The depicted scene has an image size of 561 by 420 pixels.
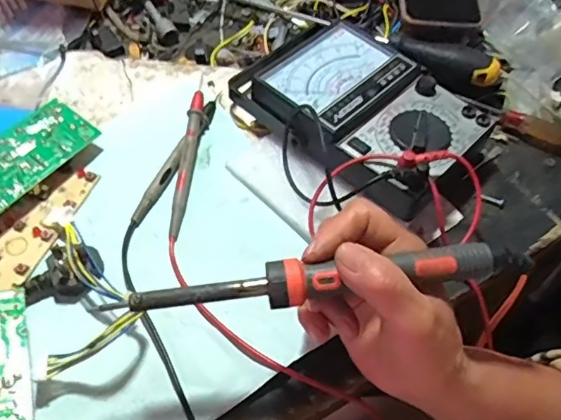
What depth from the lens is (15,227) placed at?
1.308 ft

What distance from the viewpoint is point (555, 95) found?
490 mm

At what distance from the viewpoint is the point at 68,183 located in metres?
0.424

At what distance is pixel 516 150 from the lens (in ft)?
1.508

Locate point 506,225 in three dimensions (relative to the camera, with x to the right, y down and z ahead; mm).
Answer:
(172, 12, 416)

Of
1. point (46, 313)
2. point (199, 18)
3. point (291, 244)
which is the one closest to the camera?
point (46, 313)

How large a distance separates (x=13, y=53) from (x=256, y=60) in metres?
0.216

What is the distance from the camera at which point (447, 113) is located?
1.391 feet

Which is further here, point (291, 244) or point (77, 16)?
point (77, 16)

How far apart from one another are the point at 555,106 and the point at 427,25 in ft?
0.444

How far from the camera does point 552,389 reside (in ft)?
1.122

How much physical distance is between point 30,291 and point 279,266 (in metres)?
0.186

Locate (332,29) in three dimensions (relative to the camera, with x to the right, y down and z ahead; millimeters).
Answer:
(44, -153, 464)

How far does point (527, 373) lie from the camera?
33.5 centimetres

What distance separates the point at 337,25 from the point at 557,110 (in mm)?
209

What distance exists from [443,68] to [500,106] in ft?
0.209

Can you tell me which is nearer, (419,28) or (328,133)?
(328,133)

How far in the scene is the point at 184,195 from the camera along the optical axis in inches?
16.19

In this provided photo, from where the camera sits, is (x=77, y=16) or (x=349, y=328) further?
(x=77, y=16)

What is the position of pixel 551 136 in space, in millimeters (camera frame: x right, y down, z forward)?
(226, -62, 457)

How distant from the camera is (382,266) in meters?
0.278

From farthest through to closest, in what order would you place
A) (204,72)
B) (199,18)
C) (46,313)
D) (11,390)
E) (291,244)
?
(199,18) > (204,72) > (291,244) > (46,313) > (11,390)

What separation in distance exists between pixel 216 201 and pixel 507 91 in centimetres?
27.9
